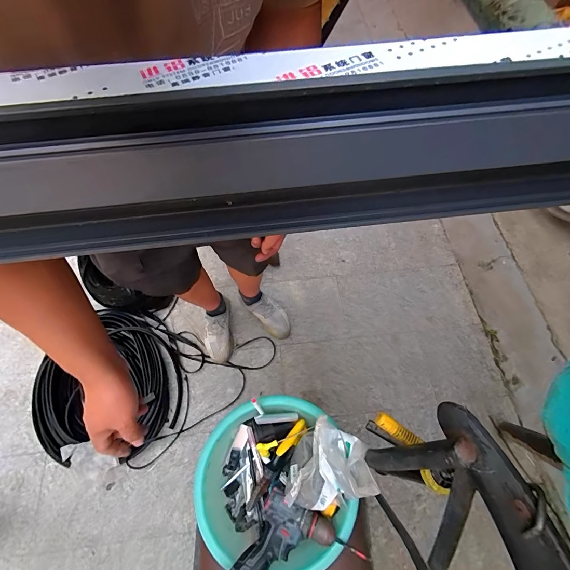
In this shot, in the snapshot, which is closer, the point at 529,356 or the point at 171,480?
the point at 171,480

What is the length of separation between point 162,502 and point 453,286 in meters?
1.456

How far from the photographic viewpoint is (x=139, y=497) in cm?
104.8

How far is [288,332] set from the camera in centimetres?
127.3

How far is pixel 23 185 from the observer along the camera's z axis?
0.474 ft

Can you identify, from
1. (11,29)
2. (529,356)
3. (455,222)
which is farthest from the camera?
(455,222)

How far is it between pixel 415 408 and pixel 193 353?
912 millimetres

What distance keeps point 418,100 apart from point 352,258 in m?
1.306

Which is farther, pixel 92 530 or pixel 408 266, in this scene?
pixel 408 266

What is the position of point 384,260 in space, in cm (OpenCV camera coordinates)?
(47.3, -11.7, 141.2)

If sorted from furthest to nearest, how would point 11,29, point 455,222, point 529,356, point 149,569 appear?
point 455,222
point 529,356
point 149,569
point 11,29

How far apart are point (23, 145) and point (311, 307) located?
122.6cm

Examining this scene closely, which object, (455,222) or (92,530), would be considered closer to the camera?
(92,530)

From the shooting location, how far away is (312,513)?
0.576 meters

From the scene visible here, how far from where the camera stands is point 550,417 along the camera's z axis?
285 millimetres

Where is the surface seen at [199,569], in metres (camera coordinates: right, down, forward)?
(-0.183, 0.606, 0.634)

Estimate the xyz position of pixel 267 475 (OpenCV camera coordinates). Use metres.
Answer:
(-0.036, 0.391, 0.612)

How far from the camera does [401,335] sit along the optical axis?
1.277m

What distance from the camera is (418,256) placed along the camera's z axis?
142.8 centimetres

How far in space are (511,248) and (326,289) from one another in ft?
2.796

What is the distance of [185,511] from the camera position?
40.20 inches

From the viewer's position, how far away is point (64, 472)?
42.47 inches

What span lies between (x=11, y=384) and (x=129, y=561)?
80.4cm
